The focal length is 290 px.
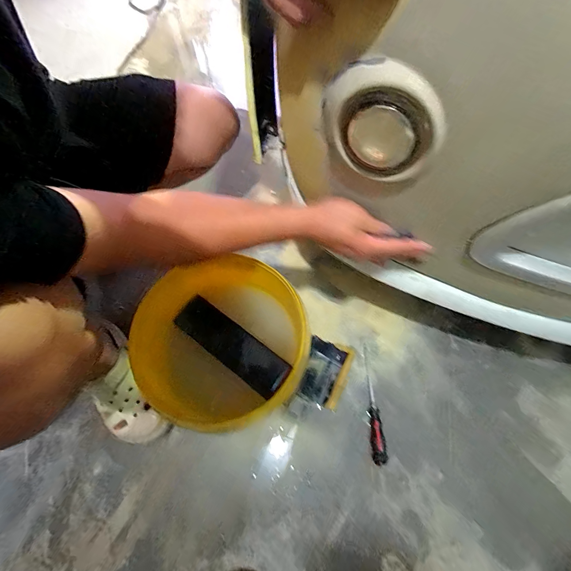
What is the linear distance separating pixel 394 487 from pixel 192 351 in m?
0.46

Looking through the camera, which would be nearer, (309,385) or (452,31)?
(452,31)

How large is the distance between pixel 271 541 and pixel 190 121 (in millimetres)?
794

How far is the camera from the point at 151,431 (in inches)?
21.98

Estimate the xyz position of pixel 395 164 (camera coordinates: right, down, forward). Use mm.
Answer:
(112, -123, 296)

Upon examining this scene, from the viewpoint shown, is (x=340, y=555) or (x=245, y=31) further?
(x=340, y=555)

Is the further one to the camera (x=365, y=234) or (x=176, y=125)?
(x=176, y=125)

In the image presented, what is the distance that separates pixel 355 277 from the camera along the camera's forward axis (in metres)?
0.72

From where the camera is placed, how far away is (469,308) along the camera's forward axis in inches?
18.43

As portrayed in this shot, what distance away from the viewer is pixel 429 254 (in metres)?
0.40

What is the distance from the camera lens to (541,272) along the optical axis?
1.136ft

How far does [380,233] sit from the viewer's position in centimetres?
37.7

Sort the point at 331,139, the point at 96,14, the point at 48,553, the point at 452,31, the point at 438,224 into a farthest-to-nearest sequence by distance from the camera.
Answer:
the point at 96,14
the point at 48,553
the point at 438,224
the point at 331,139
the point at 452,31

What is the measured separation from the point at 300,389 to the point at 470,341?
0.40 meters

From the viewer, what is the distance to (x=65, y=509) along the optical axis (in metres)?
0.54

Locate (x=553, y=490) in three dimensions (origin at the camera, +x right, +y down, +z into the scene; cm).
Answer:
(49.9, 38.1, 54.2)

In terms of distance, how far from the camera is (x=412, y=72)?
234mm

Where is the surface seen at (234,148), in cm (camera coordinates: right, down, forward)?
(-15.8, -42.1, 89.4)

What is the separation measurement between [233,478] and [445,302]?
51.4 cm

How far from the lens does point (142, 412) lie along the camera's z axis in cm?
56.1

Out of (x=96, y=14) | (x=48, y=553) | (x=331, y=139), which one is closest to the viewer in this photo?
(x=331, y=139)

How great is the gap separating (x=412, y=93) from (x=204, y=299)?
1.428 feet

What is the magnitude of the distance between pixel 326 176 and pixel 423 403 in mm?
513
